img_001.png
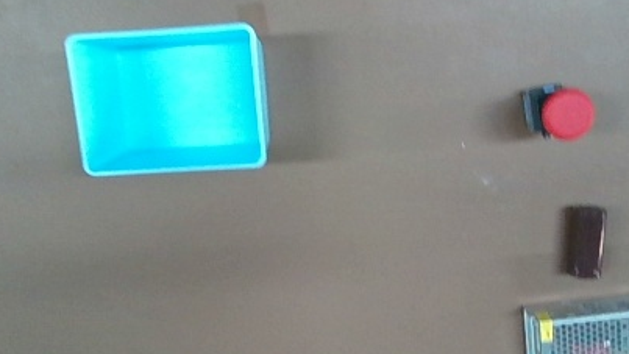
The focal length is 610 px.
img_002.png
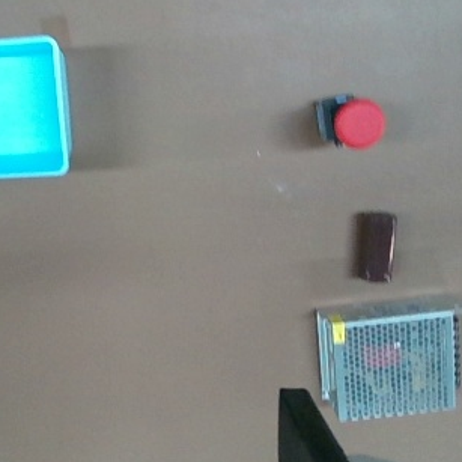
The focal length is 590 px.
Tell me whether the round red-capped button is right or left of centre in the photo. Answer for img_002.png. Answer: Right.
